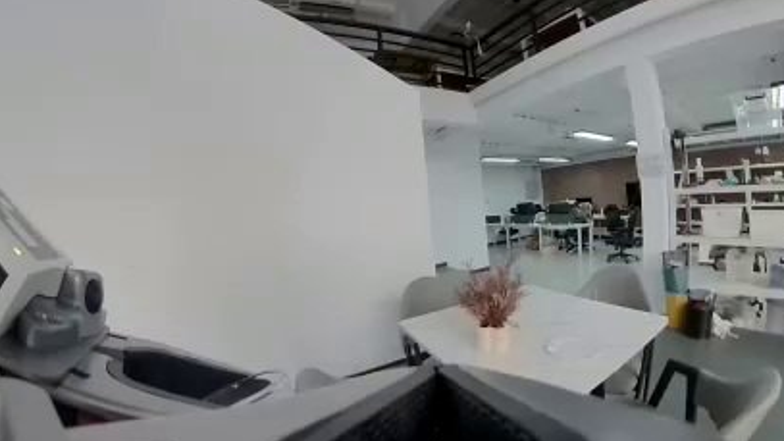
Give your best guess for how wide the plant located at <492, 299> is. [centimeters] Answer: 16.0
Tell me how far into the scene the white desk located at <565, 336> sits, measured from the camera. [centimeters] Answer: 82.6
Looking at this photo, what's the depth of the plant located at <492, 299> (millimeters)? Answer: 760
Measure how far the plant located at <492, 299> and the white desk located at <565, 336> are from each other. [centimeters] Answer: 29.4
